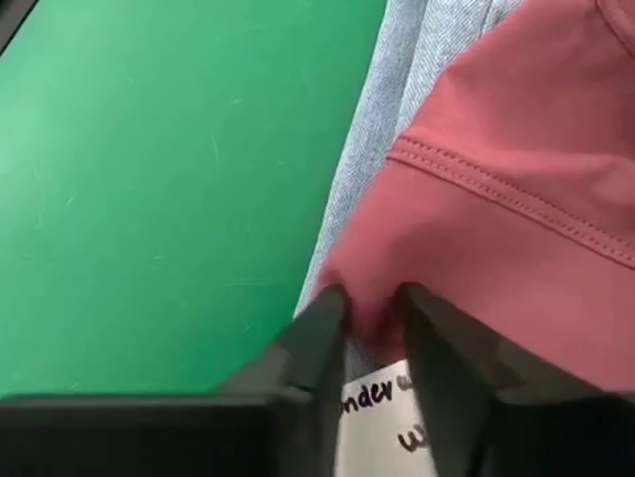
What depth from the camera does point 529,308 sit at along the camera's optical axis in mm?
104

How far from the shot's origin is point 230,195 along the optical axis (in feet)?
0.505

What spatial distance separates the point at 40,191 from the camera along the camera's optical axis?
0.152 meters

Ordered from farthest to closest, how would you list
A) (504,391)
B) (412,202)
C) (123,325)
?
(123,325), (412,202), (504,391)

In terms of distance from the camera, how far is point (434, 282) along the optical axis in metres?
0.105

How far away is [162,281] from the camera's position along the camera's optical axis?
0.149 m

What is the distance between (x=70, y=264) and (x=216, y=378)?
0.064 m

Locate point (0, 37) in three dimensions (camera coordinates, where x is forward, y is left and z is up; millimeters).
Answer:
(160, 117, 74)

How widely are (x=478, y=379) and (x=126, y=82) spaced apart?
0.156 metres

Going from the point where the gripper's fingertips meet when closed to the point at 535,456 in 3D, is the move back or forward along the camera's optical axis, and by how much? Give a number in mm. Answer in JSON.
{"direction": "back", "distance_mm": 58}

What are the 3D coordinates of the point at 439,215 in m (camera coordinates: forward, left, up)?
(0.099, -0.028, 0.005)

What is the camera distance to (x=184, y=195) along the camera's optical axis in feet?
0.504

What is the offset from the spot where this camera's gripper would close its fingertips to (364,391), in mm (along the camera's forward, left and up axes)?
(-3, 1, -19)

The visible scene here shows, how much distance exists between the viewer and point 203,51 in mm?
162

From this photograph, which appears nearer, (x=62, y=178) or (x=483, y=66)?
(x=483, y=66)

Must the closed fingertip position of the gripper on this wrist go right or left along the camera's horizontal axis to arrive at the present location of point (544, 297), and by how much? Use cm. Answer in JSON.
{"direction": "right", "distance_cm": 4.3}

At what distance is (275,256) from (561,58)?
10.1cm

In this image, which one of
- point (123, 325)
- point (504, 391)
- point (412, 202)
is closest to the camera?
point (504, 391)

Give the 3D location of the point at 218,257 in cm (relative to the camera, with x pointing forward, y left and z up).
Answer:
(15.0, 3.4, -0.7)

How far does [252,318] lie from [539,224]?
9.3 cm

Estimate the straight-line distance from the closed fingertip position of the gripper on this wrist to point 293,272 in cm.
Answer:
4.7

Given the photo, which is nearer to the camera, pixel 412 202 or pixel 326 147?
pixel 412 202

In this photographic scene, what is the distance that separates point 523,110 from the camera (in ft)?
0.333

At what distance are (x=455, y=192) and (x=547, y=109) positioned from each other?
1.25 inches

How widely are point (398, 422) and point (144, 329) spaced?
91mm

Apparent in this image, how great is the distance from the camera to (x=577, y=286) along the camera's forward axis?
10.2 centimetres
